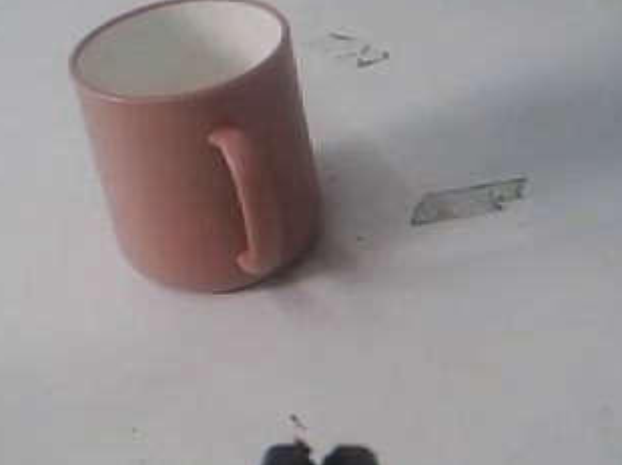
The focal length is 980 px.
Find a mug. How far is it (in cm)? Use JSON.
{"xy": [197, 145], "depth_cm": 33.5}
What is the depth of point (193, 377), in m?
0.34
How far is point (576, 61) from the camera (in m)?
0.50
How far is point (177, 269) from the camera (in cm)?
37.2
